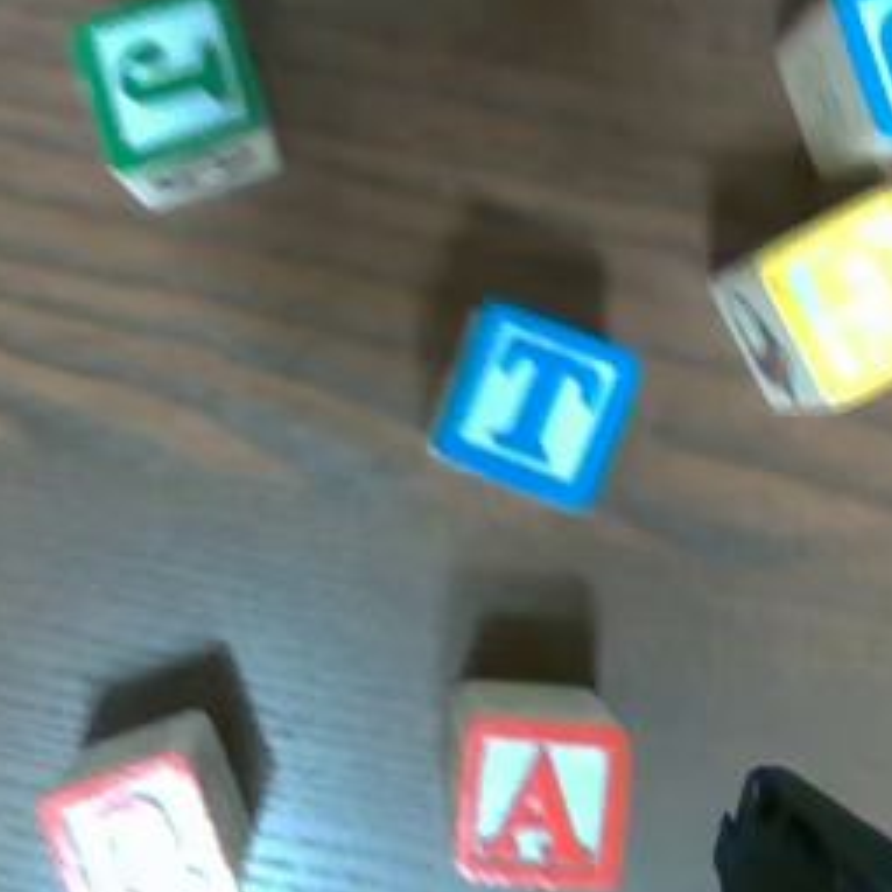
<question>Is the blue-edged cube at (536, 407) too wide to fit in a gripper that opens to 1 cm? Yes or no?</question>
<answer>yes</answer>
<question>The green-edged block at (162, 57) is where the yellow cube at (841, 302) has to end up. Which way does it move, left or right?</question>
<answer>left</answer>
<question>The green-edged block at (162, 57) stays put; if you carried the pale block at (536, 732) there, would you move it right or left across the image?</question>
<answer>left</answer>
<question>Keeping the blue-edged cube at (536, 407) where it is, which way must the green-edged block at (162, 57) be moved to reach it, right or left?</question>
<answer>right</answer>
<question>With respect to the picture, does the blue-edged cube at (536, 407) head down or up to reach the pale block at (536, 732)?</question>
<answer>down</answer>
<question>Does the pale block at (536, 732) have a width smaller than 1 cm? Yes or no?</question>
<answer>no</answer>
<question>As seen in the frame, should the green-edged block at (162, 57) be carried up or down to reach the pale block at (536, 732)?</question>
<answer>down</answer>
<question>Vertically in the frame, which direction is the yellow cube at (841, 302) from the pale block at (536, 732): down or up?</question>
<answer>up</answer>
